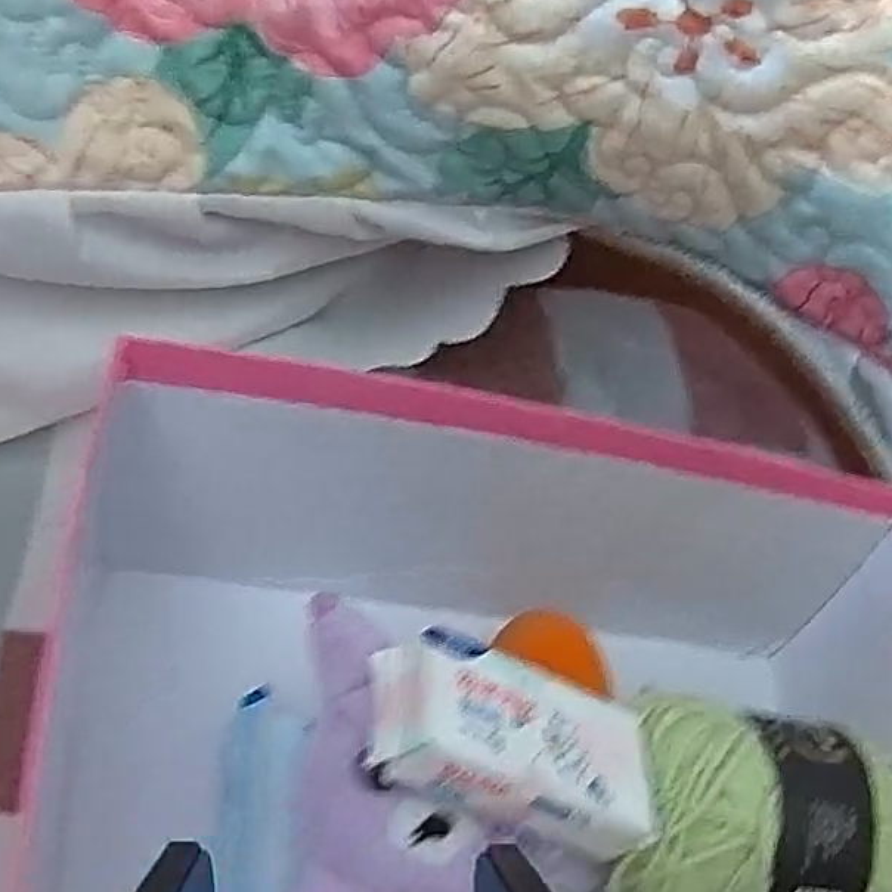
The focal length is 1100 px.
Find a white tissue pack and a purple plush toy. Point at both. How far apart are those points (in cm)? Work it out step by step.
White tissue pack: at (513, 745), depth ≈ 29.7 cm
Purple plush toy: at (343, 885), depth ≈ 29.5 cm
Difference across the image ≈ 6.0 cm
Depth difference = 29.7 - 29.5 = 0.2 cm
Distance = √(difference across the image² + depth difference²) = √(6.0² + 0.2²) = 6.0 cm
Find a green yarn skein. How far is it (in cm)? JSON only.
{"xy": [756, 811], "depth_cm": 31.2}
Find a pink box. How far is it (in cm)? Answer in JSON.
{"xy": [476, 420], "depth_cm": 33.5}
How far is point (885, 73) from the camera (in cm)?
25.7
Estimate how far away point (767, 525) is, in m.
0.372
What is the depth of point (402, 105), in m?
0.330
